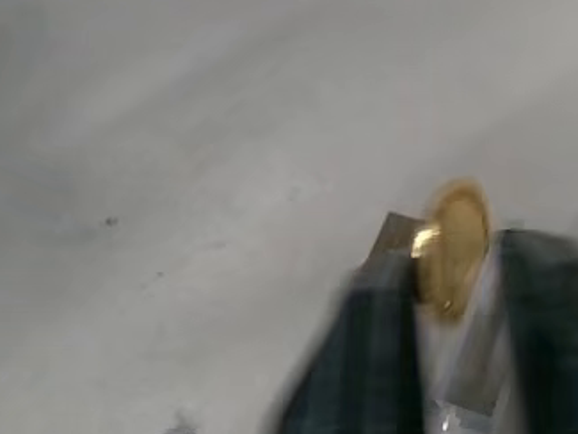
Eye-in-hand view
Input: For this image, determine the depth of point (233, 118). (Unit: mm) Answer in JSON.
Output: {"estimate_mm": 166}
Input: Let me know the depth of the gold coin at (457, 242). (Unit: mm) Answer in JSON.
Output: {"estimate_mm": 102}
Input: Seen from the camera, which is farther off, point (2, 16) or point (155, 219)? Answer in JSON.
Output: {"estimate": "point (2, 16)"}
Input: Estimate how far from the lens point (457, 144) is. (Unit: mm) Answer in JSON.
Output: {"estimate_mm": 152}
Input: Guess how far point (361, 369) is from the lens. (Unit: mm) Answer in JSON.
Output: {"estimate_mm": 73}
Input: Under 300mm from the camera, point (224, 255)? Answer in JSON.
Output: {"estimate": true}
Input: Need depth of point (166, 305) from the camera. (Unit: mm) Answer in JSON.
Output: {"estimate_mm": 142}
